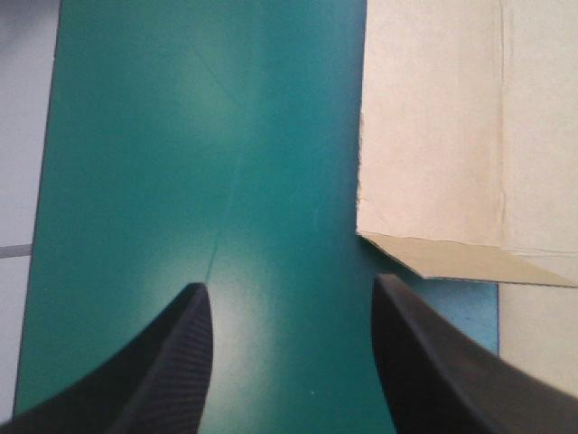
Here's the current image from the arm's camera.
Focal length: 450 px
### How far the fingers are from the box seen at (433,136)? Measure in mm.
245

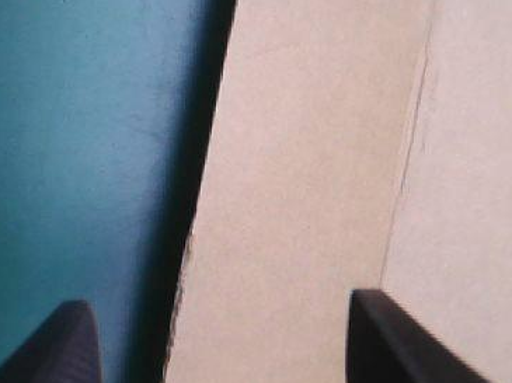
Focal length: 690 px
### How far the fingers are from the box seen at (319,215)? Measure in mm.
179

